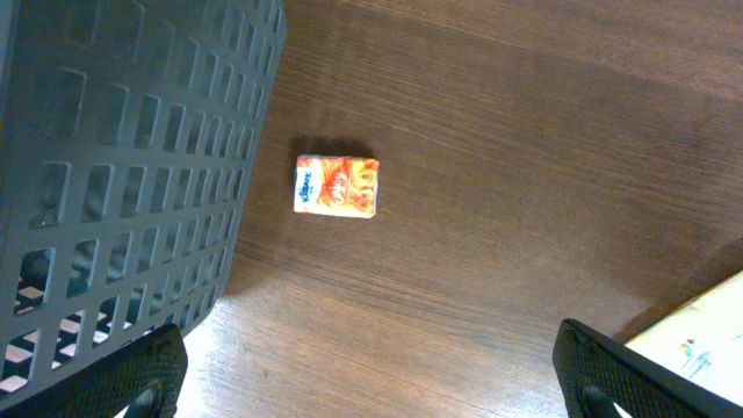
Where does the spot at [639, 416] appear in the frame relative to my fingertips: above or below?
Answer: In the frame, the spot at [639, 416] is below the fingertips.
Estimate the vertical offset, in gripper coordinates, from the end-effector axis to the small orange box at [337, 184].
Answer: Move the gripper 0.057m down.
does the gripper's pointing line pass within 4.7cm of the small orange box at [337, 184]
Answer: no
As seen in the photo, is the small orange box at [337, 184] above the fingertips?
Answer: Yes.
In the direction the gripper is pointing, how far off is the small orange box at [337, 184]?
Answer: 0.247m from the fingertips.
